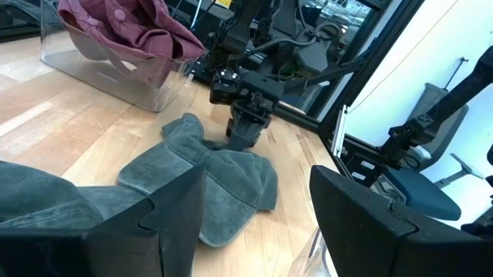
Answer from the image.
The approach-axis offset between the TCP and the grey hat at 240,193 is two hundred two millimetres.
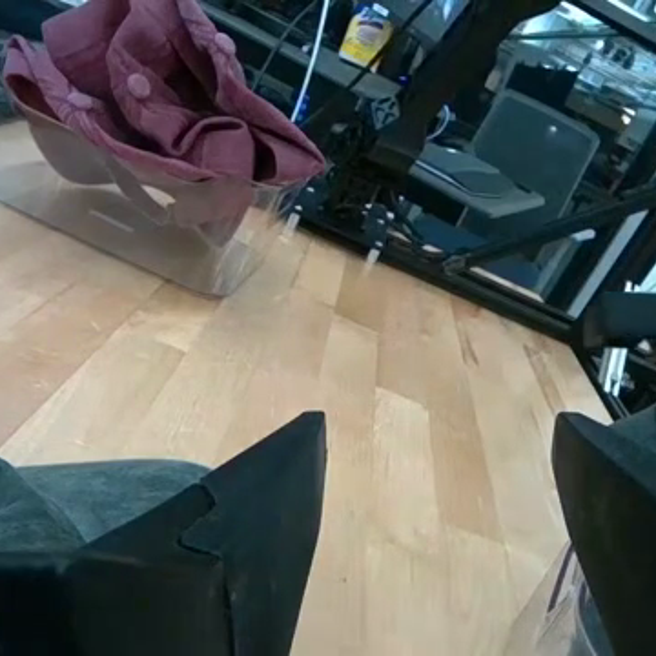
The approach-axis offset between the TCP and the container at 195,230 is three hundred seventy-nine millimetres.
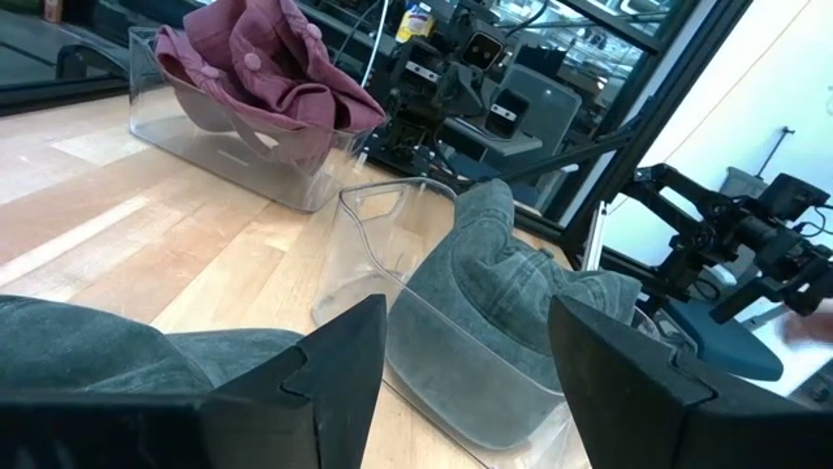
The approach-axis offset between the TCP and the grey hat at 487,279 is two hundred five millimetres.
